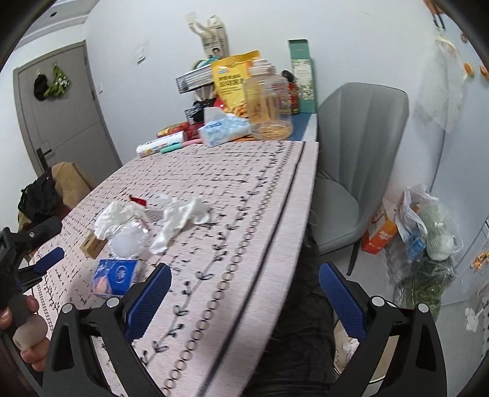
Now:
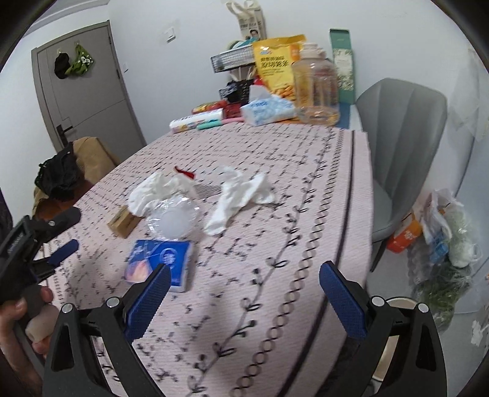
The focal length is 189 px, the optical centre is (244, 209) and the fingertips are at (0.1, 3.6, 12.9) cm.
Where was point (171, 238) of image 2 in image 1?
[125, 257]
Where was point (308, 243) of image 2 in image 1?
[233, 258]
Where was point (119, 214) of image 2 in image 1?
[88, 238]
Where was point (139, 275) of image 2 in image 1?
[100, 287]
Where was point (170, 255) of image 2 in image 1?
[122, 271]
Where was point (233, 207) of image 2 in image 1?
[173, 229]
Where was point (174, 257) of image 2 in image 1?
[124, 273]
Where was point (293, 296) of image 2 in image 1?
[214, 304]
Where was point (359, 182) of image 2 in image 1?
[297, 195]
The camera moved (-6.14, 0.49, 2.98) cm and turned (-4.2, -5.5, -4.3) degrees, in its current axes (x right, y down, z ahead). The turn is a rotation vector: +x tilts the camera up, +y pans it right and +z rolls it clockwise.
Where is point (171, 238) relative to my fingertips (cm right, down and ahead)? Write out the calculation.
Same point in image 1: (125, 257)
Lens distortion: too large to triangulate
Depth by eye ≈ 18.2 cm
Right of the camera ≈ -7.5 cm
Down from the camera ≈ 2.9 cm
Offset = (right, down, depth) - fingertips = (-7.5, 2.9, 18.2) - (0.1, 3.6, 12.9) = (-7.6, -0.7, 5.3) cm
Would closing now pinch that exact spot? no
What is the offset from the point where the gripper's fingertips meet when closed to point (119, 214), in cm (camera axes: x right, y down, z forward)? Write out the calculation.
Same point in image 1: (88, 238)
Lens distortion: too large to triangulate
Depth by eye ≈ 24.2 cm
Right of the camera ≈ -19.2 cm
Down from the camera ≈ 0.7 cm
Offset = (right, down, depth) - fingertips = (-19.2, 0.7, 24.2) - (0.1, 3.6, 12.9) = (-19.3, -2.9, 11.3) cm
Would closing now pinch that exact spot? no
